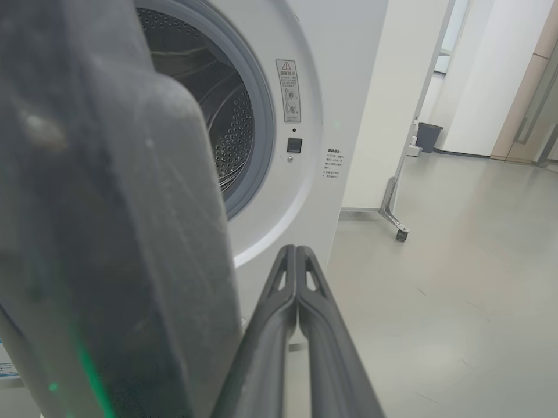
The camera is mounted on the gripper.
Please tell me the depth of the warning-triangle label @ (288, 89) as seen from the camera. Approximately 379 mm
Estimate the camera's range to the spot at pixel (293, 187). Approximately 443 mm
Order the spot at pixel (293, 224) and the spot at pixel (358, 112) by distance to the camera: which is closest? The spot at pixel (358, 112)
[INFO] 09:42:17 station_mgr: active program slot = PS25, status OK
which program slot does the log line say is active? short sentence The active program slot is PS25.
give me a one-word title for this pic Laundry
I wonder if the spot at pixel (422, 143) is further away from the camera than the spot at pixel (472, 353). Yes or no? Yes
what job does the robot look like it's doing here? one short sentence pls It seems to be working at an open front-loading washing machine, though the exact step isn't clear.
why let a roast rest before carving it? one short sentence Resting lets the juices settle so less runs out when you cut it.
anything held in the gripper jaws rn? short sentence No, the jaws look closed with nothing visible between them.
